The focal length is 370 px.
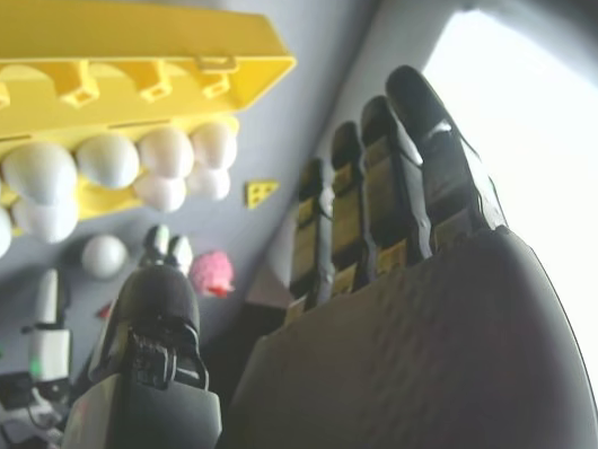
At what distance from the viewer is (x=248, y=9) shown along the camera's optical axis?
0.274 meters

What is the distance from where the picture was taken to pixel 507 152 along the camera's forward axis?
1.004 ft

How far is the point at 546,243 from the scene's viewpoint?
325mm

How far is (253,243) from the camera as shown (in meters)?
0.599

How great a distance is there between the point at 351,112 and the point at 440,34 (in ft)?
0.466

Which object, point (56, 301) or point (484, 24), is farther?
point (56, 301)

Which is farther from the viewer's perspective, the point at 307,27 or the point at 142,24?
the point at 307,27

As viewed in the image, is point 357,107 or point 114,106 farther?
point 357,107

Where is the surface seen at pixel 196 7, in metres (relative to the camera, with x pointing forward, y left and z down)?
(0.250, 0.069, -0.147)

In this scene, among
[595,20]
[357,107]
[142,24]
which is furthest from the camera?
[357,107]

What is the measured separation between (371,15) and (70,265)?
1.274 feet

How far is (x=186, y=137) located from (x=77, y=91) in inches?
3.70

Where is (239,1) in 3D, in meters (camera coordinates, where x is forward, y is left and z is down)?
(0.266, 0.043, -0.162)

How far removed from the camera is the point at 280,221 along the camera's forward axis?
599mm

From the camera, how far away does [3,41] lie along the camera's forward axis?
0.151 metres

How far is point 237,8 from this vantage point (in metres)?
0.269

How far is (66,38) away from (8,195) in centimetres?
13.2

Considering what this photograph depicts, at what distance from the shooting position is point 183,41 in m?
0.198

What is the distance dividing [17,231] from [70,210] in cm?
4.1

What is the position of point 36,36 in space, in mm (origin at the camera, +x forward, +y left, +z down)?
(159, 112, -80)

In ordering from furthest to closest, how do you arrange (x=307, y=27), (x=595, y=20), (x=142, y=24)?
(x=307, y=27), (x=595, y=20), (x=142, y=24)

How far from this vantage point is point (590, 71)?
23.2 cm

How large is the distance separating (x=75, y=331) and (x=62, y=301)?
0.135 meters
